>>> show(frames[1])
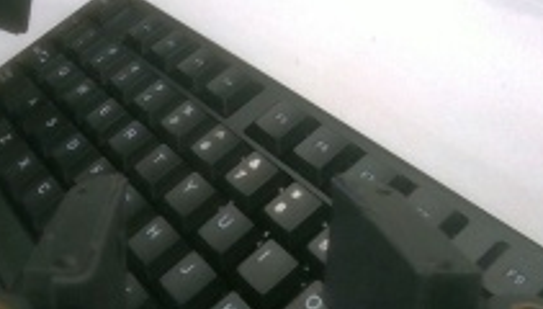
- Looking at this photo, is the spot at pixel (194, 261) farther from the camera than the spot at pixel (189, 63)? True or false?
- False.
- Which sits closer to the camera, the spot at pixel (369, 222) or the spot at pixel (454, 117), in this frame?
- The spot at pixel (369, 222).
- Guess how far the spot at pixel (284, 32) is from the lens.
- 26.1 cm.
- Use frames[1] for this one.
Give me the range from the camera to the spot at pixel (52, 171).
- 20.7 cm.
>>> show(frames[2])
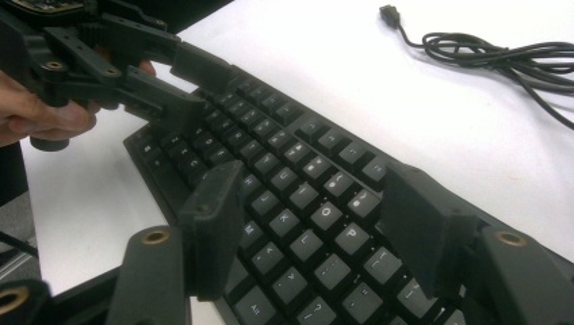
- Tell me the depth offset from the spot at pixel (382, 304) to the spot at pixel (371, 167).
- 4.4 cm.
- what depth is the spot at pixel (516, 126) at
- 19.0 cm.
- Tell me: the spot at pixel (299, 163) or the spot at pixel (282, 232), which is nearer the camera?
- The spot at pixel (282, 232).
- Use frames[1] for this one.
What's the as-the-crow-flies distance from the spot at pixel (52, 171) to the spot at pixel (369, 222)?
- 15.5 cm.
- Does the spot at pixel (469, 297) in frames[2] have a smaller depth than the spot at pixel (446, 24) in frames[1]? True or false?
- True.
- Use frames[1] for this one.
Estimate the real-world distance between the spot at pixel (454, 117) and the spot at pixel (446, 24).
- 5.1 cm.
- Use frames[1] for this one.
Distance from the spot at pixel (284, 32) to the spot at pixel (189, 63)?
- 5.8 cm.
